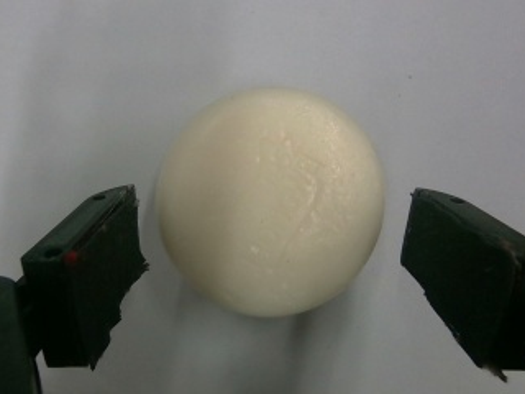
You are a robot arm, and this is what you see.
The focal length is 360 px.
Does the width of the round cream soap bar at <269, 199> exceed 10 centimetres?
no
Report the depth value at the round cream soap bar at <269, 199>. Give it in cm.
9.4
